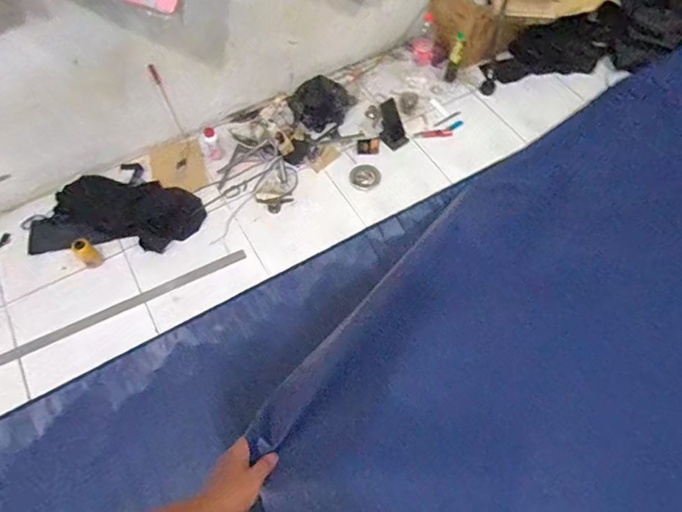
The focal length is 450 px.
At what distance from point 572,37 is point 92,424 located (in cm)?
238.4

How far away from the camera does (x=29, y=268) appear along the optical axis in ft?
4.859

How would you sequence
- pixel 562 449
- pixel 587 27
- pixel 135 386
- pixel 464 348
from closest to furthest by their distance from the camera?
pixel 562 449 < pixel 464 348 < pixel 135 386 < pixel 587 27

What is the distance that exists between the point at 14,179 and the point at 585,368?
5.956 feet

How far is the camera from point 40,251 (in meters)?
1.515

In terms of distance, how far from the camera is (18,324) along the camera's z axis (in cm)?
141.3

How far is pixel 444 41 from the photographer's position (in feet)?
6.784

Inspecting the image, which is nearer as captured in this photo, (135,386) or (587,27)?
(135,386)

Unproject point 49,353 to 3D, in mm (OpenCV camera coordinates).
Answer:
(-888, 297, 1375)

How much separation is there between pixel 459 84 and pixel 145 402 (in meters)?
1.766

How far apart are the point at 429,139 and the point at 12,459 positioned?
173.9 centimetres

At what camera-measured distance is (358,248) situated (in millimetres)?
1507

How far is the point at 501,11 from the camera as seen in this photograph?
1.779m

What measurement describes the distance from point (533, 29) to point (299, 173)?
122.3 centimetres

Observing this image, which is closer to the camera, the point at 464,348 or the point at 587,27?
the point at 464,348

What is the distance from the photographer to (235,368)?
1427 mm

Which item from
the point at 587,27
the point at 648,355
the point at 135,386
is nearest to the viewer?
the point at 648,355

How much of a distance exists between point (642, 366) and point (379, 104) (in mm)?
1320

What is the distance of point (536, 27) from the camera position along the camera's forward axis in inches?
74.75

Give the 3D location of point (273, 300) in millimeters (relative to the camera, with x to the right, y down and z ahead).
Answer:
(-219, 143, 1455)

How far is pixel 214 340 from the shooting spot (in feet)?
4.612

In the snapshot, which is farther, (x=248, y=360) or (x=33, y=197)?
(x=33, y=197)

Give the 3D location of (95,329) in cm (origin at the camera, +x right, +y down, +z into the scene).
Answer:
(-78.1, 23.2, 143.5)
